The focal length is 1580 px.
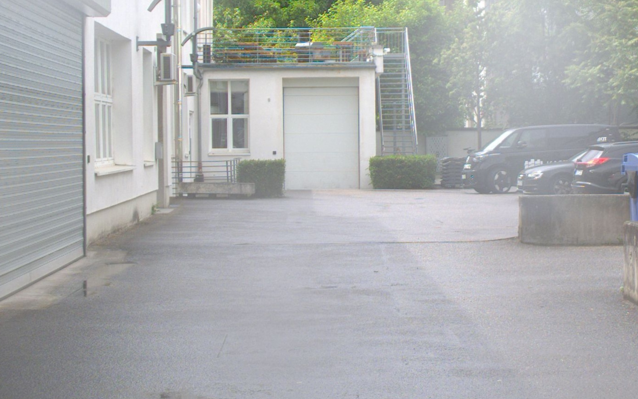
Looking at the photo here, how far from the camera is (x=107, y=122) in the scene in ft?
71.2

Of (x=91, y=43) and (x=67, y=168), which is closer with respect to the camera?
(x=67, y=168)

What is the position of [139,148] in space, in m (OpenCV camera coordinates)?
(-3.04, -0.86, 26.76)

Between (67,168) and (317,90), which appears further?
(317,90)

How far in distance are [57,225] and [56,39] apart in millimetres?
2080

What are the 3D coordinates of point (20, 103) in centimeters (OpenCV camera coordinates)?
(-295, -95, 1558)

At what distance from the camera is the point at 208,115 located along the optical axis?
50090mm

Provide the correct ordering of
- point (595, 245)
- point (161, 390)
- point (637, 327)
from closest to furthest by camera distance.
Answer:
point (161, 390)
point (637, 327)
point (595, 245)

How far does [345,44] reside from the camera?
54604mm

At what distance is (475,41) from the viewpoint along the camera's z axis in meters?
62.0

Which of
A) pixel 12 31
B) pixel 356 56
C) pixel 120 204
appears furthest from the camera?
pixel 356 56

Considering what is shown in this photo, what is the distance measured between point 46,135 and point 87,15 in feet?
11.1

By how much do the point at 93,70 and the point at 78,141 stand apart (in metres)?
1.84

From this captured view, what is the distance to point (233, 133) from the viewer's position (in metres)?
50.9

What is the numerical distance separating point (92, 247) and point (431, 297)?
6173mm

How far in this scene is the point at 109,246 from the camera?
21.9 meters

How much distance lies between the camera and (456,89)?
201 ft

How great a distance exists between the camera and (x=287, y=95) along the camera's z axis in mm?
50304

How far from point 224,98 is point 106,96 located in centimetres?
2904

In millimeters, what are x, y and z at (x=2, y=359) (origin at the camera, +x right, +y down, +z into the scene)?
(-2381, 1193, 11875)

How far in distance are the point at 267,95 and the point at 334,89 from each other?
2.27 m

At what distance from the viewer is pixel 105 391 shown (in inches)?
407

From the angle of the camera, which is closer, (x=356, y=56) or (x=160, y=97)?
(x=160, y=97)
